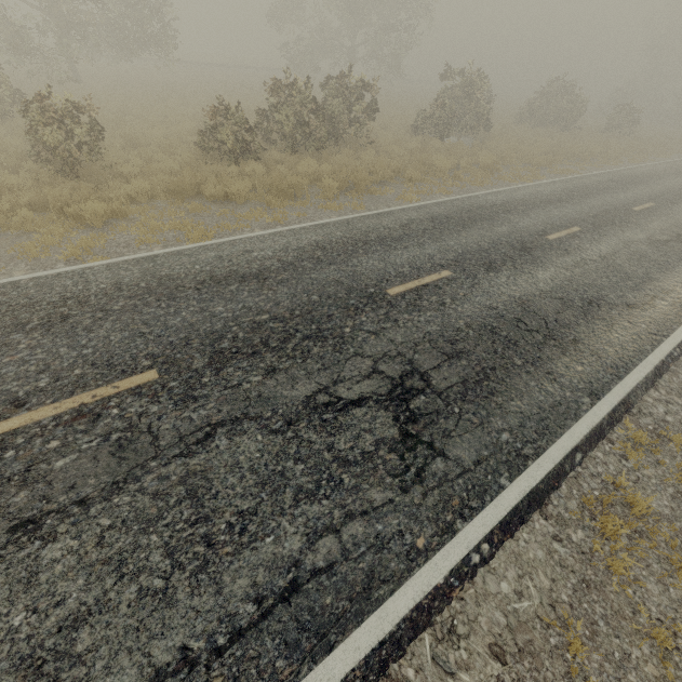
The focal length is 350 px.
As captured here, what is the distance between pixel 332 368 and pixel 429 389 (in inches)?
54.7

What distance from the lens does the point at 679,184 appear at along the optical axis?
16055mm

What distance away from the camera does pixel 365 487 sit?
12.1ft

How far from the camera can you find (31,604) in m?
2.70

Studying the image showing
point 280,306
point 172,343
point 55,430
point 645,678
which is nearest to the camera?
point 645,678

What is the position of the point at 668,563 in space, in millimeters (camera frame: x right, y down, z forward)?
(3403, 2313, 3604)

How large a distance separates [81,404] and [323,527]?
314 cm

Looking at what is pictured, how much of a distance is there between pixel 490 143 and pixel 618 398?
19379 mm

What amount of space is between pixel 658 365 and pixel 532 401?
290 centimetres

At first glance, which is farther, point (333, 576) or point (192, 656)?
point (333, 576)

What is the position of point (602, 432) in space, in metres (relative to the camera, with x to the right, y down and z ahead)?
(3.57, 1.25, 4.73)

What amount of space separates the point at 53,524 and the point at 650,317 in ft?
32.2

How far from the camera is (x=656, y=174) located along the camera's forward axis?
57.3 feet

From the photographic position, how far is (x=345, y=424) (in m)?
4.24

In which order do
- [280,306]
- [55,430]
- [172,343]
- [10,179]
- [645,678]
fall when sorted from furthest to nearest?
[10,179] > [280,306] > [172,343] > [55,430] > [645,678]

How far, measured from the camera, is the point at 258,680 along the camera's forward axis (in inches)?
101

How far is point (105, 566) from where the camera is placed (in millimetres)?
2928

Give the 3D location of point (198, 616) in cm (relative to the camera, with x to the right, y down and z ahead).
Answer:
(-114, 219, 276)

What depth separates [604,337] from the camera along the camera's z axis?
6221mm

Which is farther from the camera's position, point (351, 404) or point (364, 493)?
point (351, 404)

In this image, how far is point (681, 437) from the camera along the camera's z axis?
473 centimetres

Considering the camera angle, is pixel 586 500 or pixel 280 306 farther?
pixel 280 306
